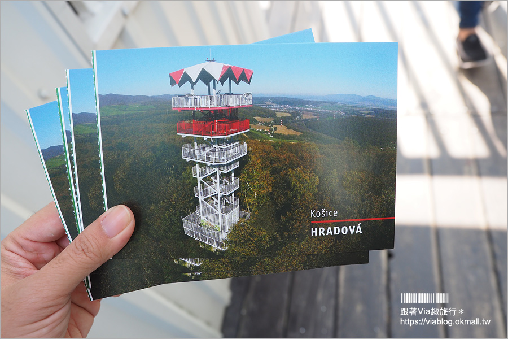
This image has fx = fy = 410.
the postcard with tower photo seen at 251,147 depth from viewpoint: 8 inches
dist the point at 380,227 to the postcard with tower photo seen at 251,147: 3 inches
depth at the point at 380,227: 8 inches
the point at 60,279 distance from the point at 242,224: 3 inches
foreground pick, the point at 30,87 vs the point at 60,279: the point at 60,279
distance camera to the point at 242,224: 8 inches
